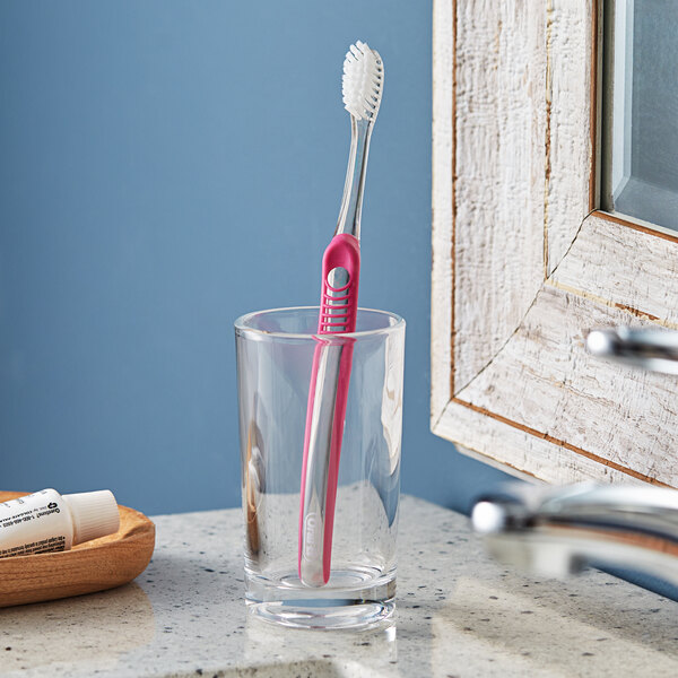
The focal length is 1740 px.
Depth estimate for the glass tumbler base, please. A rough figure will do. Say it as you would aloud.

Five hundred ninety-four millimetres

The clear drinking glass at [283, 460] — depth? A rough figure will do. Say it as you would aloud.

Five hundred ninety-nine millimetres

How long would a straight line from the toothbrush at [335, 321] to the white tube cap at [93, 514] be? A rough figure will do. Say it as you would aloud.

One hundred nineteen millimetres

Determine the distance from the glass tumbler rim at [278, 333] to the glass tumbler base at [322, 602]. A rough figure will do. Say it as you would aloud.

Ninety-three millimetres

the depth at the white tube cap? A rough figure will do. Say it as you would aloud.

Six hundred thirty-seven millimetres

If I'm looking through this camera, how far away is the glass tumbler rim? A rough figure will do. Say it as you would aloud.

Five hundred ninety-four millimetres

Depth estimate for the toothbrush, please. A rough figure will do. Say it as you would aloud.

Six hundred one millimetres

